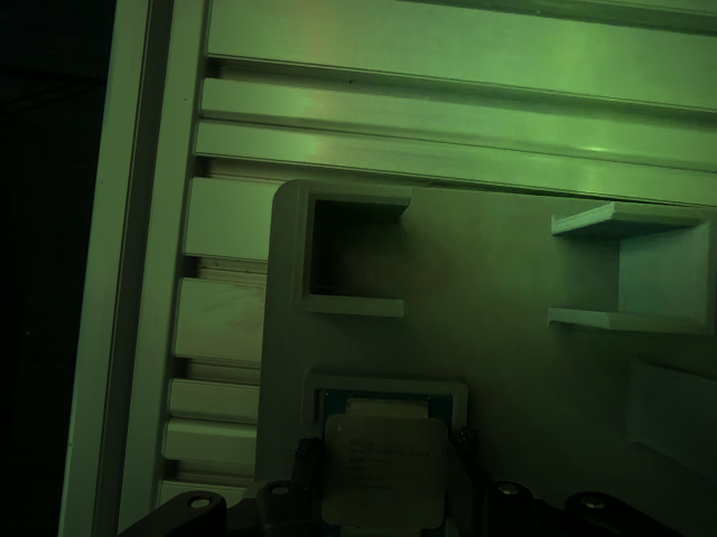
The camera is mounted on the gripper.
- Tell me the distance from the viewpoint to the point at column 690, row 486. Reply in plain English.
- Close to 17.0 centimetres.
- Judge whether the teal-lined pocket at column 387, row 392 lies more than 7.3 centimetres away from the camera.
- yes
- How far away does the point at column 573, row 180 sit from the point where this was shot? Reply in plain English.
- About 17.7 centimetres from the camera.
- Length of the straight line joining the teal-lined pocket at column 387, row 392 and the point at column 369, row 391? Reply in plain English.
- Close to 0.6 centimetres.
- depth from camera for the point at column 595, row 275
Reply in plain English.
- Roughly 17.0 centimetres from the viewpoint.
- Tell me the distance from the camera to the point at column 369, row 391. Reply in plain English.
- It's 15.6 centimetres away.
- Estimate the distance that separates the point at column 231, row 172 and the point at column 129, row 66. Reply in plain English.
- Close to 5.7 centimetres.
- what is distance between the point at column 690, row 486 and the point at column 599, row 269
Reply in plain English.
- roughly 9.2 centimetres
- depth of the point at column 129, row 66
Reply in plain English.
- Maybe 17.3 centimetres.
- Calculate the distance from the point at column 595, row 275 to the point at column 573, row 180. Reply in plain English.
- ~3.9 centimetres
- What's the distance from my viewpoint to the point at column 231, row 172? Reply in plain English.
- Roughly 17.8 centimetres.
